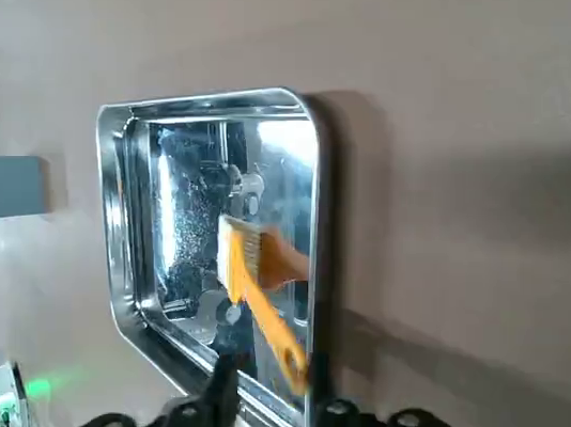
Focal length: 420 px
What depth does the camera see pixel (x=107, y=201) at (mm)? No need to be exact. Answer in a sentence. Its depth is about 370 mm.
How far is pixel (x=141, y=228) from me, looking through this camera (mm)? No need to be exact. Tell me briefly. Roughly 372 mm.
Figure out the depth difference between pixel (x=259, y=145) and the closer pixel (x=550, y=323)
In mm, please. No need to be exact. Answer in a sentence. Pixel (x=259, y=145) is farther by 103 mm.
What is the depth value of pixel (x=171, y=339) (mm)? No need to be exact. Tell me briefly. Approximately 351 mm.
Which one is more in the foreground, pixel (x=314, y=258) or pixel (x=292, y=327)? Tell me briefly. Pixel (x=314, y=258), by the look of it.
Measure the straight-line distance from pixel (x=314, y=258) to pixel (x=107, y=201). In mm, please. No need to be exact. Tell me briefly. About 257 mm.
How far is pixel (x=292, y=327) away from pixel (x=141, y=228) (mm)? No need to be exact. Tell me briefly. ~201 mm
